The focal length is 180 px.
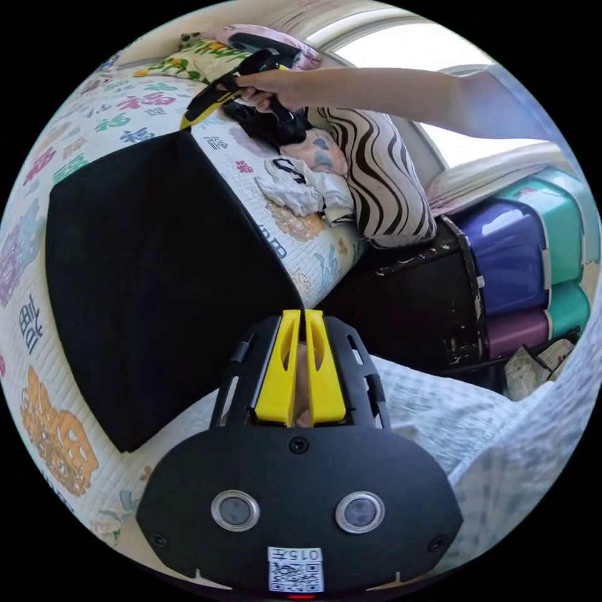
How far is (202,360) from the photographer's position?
0.235 metres

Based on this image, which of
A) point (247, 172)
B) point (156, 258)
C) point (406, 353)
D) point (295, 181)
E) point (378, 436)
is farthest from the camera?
point (406, 353)

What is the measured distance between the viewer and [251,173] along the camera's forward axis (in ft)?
1.257

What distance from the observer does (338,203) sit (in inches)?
19.98

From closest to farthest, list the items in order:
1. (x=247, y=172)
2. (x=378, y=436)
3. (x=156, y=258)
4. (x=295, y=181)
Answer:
(x=378, y=436) → (x=156, y=258) → (x=247, y=172) → (x=295, y=181)

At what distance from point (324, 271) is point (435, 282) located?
456 millimetres

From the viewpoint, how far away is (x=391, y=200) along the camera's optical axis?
486mm

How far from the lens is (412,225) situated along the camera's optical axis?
51.9cm

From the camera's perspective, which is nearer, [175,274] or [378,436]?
[378,436]

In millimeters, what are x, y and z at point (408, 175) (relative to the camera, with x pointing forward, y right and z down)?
(481, 401, -500)

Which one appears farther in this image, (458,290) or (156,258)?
(458,290)

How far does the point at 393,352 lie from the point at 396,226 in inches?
22.75

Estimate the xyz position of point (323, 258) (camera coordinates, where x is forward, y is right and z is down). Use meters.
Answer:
(0.485, 0.058, -0.137)

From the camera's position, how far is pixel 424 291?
60.0 cm

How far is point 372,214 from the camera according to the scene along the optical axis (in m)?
0.524

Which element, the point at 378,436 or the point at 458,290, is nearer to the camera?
the point at 378,436

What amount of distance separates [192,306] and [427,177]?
1.306 m

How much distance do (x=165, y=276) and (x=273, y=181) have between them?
1.305 ft

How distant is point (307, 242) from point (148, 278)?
37.0 centimetres

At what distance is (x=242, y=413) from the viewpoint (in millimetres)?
60

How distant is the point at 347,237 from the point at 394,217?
0.613ft

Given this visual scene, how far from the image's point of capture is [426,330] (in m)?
0.674

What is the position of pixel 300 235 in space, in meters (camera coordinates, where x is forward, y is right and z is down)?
(0.436, -0.006, -0.187)
